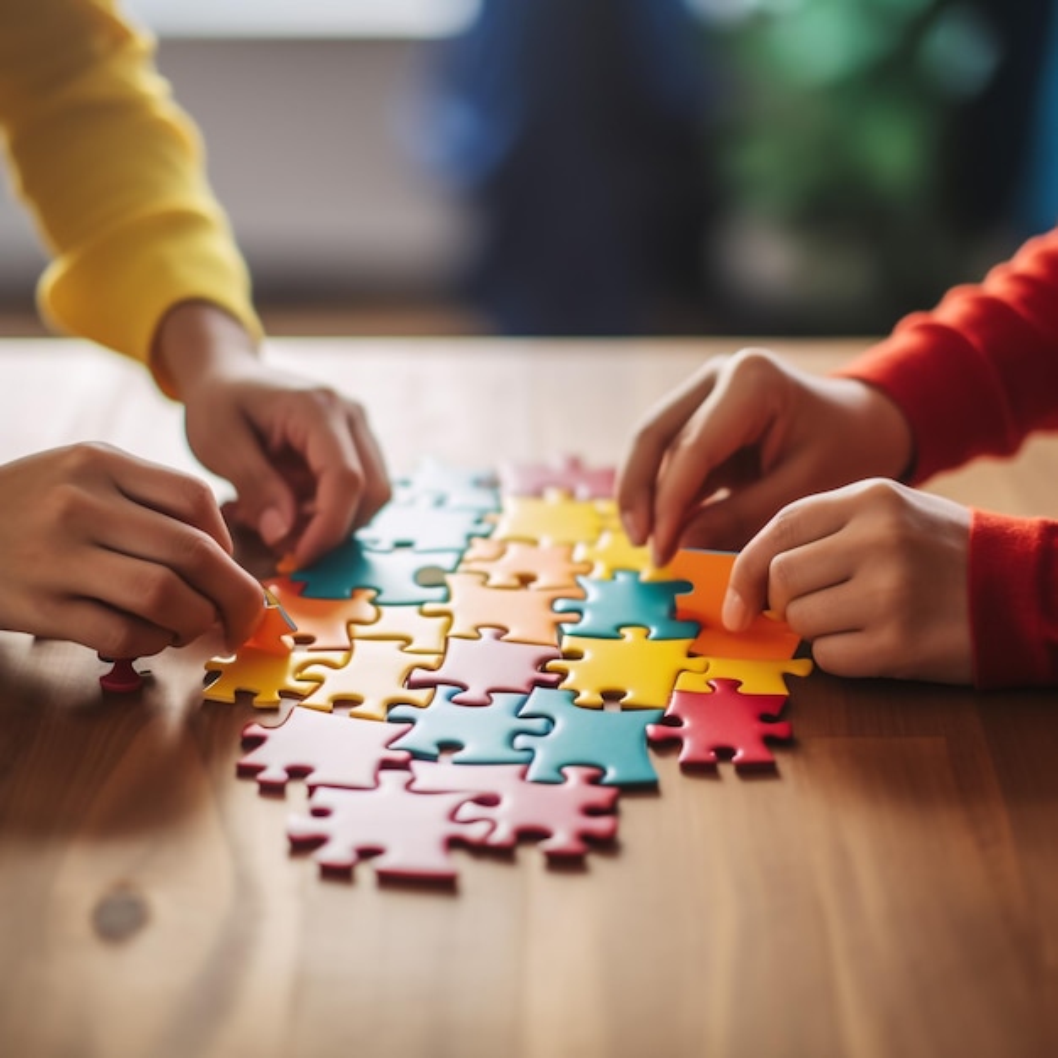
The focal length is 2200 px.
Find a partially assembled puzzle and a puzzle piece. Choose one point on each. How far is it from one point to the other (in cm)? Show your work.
Partially assembled puzzle: at (494, 673), depth ≈ 77.4 cm
Puzzle piece: at (529, 805), depth ≈ 71.1 cm
Difference in the image plane ≈ 4.0 cm
Depth difference = 77.4 - 71.1 = 6.3 cm
Straight-line distance = √(difference in the image plane² + depth difference²) = √(4.0² + 6.3²) = 7.5 cm
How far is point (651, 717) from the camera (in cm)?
75.4
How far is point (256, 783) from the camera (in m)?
0.72
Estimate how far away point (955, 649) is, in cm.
77.0
